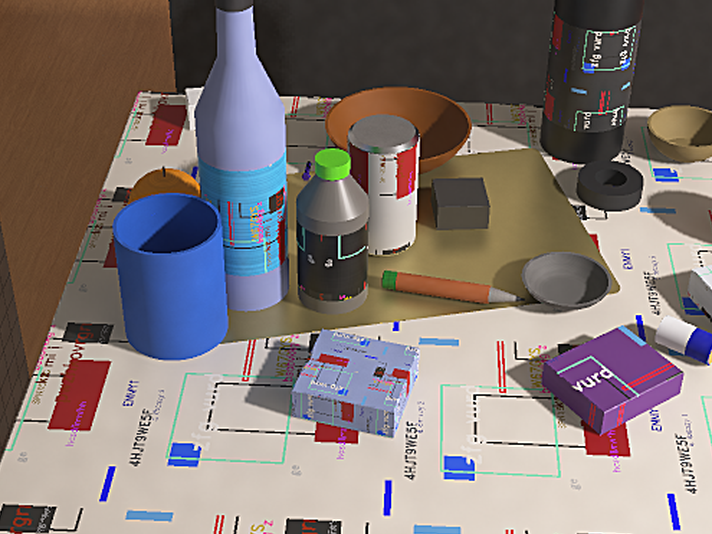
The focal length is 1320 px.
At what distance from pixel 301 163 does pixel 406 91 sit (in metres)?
0.144

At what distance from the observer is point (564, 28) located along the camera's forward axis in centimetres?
131.7

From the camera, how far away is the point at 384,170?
3.924ft

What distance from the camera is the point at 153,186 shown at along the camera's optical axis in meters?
1.235

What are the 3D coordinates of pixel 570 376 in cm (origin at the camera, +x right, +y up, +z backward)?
(17.6, -9.0, -108.9)

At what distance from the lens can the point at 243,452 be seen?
1.051m

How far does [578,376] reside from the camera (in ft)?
3.575

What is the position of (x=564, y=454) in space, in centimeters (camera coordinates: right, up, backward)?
(16.6, -14.9, -105.4)

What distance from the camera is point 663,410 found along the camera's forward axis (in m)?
1.095

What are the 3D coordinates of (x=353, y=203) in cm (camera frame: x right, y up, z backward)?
(-0.2, 5.4, -113.4)

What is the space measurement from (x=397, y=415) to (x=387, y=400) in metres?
0.017

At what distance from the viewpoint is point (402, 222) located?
4.060 ft

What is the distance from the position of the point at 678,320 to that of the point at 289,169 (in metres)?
0.444

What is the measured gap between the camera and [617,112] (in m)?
1.364

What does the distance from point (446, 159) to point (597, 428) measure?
37.2 centimetres

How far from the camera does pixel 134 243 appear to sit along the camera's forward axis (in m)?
1.149
